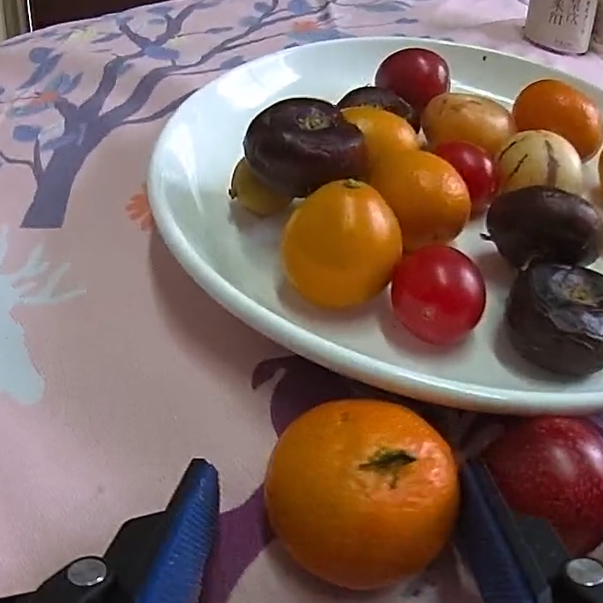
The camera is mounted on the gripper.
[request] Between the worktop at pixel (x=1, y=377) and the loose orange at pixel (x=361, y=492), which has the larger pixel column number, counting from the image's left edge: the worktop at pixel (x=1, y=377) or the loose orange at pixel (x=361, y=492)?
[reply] The loose orange.
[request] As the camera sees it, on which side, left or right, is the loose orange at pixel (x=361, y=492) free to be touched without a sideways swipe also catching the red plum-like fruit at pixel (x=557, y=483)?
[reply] Left.
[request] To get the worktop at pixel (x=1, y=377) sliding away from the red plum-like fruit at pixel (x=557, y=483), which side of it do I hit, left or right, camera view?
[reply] Right.
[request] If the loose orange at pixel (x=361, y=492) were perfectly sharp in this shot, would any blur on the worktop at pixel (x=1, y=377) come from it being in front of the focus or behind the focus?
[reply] Behind the focus.
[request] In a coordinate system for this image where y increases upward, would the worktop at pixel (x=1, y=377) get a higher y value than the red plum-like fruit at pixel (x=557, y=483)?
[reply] Yes.
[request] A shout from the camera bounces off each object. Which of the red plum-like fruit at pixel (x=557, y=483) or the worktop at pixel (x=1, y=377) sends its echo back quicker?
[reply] The red plum-like fruit.
